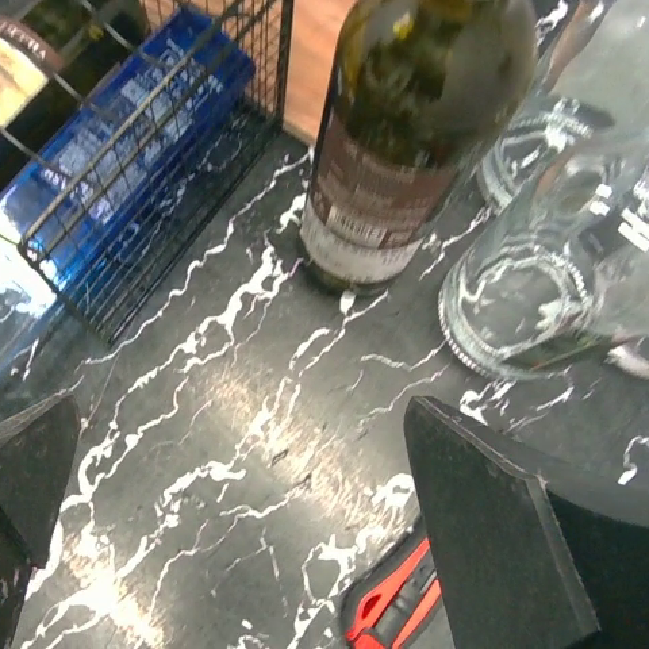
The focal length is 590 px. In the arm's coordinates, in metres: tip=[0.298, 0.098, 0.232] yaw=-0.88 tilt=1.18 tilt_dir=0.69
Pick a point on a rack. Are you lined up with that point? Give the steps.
Rack: at (102, 298)
Where the gripper would land if lowered straight down: (235, 471)
Offset right in the picture ~ -0.086 m
Offset up in the picture ~ 0.110 m
Picture right, in the arm's axes = (cos(yaw), sin(yaw)) = (cos(-0.88), sin(-0.88)) = (0.637, -0.771)
Picture up, in the arm's axes = (-sin(yaw), cos(yaw)) = (0.771, 0.637)
Move = offset right * picture right + offset up * picture up = -0.086 * (0.637, -0.771) + 0.110 * (0.771, 0.637) = (0.030, 0.136) m
Goal = tip + move = (0.298, 0.098) + (0.030, 0.136) = (0.328, 0.234) m
Distance to move = sqrt(0.030**2 + 0.136**2) = 0.139 m
Lined up (within 0.02 m)? 0.139 >= 0.02, so no
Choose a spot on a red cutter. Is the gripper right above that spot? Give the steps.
Red cutter: at (392, 598)
Where the gripper would land if lowered straight down: (235, 471)
Offset right in the picture ~ 0.086 m
Offset up in the picture ~ -0.070 m
Picture right, in the arm's axes = (cos(yaw), sin(yaw)) = (cos(-0.88), sin(-0.88)) = (0.637, -0.771)
Picture up, in the arm's axes = (-sin(yaw), cos(yaw)) = (0.771, 0.637)
Move = offset right * picture right + offset up * picture up = 0.086 * (0.637, -0.771) + (-0.070) * (0.771, 0.637) = (0.001, -0.111) m
Goal = tip + move = (0.298, 0.098) + (0.001, -0.111) = (0.299, -0.013) m
Distance to move = sqrt(0.001**2 + (-0.111)**2) = 0.111 m
Lined up (within 0.02 m)? 0.111 >= 0.02, so no
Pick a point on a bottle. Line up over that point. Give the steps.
Bottle: at (431, 70)
Where the gripper would land if lowered straight down: (235, 471)
Offset right in the picture ~ 0.065 m
Offset up in the picture ~ 0.115 m
Picture right, in the arm's axes = (cos(yaw), sin(yaw)) = (cos(-0.88), sin(-0.88)) = (0.637, -0.771)
Picture up, in the arm's axes = (-sin(yaw), cos(yaw)) = (0.771, 0.637)
Move = offset right * picture right + offset up * picture up = 0.065 * (0.637, -0.771) + 0.115 * (0.771, 0.637) = (0.130, 0.023) m
Goal = tip + move = (0.298, 0.098) + (0.130, 0.023) = (0.428, 0.121) m
Distance to move = sqrt(0.130**2 + 0.023**2) = 0.132 m
Lined up to begin with (within 0.02 m)? 0.132 >= 0.02, so no
